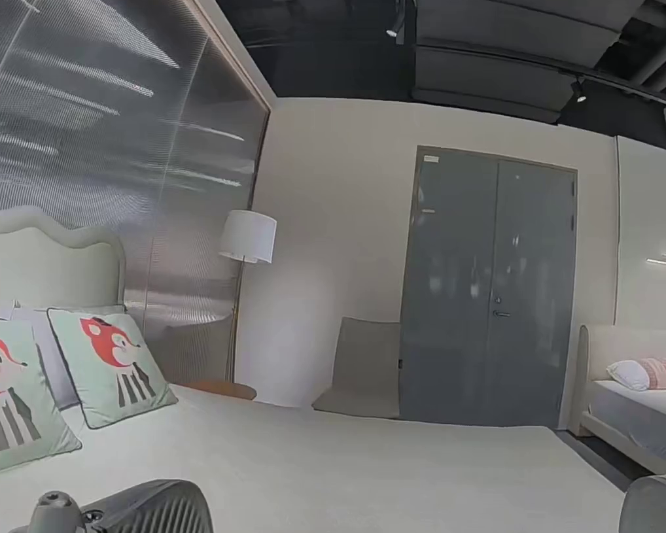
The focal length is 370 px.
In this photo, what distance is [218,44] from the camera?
2.312m

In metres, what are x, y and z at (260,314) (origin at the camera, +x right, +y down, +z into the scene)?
(-0.616, 0.386, 3.080)

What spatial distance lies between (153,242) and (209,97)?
108.7 cm

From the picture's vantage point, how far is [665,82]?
7.606 feet

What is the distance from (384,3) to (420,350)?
3.232 meters

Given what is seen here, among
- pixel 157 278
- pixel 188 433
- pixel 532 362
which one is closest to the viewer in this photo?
pixel 188 433

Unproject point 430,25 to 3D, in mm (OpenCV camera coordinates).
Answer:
(554, -1639, 2119)

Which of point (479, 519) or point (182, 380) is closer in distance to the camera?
point (479, 519)

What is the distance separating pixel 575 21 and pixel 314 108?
7.511ft

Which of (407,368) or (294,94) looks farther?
(294,94)

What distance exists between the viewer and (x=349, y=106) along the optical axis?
3220 mm

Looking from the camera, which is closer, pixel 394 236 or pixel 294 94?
pixel 394 236

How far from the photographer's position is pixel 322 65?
3.345m

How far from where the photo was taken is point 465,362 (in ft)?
9.123

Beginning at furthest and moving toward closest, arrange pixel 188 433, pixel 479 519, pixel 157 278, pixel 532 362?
pixel 532 362 → pixel 157 278 → pixel 188 433 → pixel 479 519

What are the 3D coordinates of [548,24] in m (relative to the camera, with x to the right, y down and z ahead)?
(1.238, -1.588, 1.759)

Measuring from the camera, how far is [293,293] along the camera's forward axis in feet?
10.045

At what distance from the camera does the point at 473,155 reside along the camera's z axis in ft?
9.711

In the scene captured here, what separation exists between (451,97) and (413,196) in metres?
0.974

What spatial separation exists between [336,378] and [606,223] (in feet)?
8.761

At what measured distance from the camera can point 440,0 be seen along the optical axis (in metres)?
1.855

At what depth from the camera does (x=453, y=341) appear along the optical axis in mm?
2818

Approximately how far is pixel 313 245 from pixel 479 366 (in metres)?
1.696
